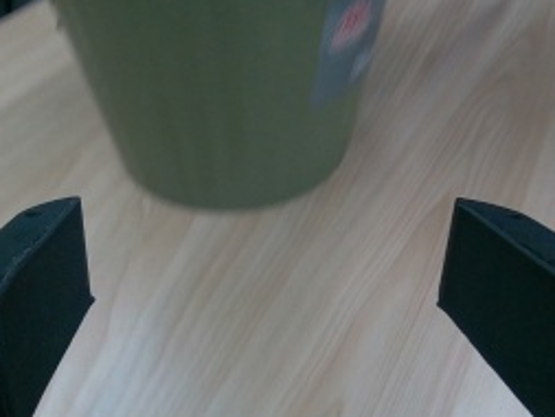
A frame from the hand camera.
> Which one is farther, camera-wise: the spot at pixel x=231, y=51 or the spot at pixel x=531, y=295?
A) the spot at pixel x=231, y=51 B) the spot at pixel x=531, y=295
A
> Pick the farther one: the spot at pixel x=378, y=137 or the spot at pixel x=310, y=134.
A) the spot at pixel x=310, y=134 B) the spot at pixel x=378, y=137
B
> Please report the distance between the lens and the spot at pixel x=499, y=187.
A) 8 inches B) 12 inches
B
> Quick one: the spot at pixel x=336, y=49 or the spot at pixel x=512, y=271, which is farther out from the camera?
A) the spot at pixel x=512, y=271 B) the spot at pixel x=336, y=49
B
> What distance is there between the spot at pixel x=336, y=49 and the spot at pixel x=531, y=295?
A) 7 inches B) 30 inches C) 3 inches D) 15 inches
A
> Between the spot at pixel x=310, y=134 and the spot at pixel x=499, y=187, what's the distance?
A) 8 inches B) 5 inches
B
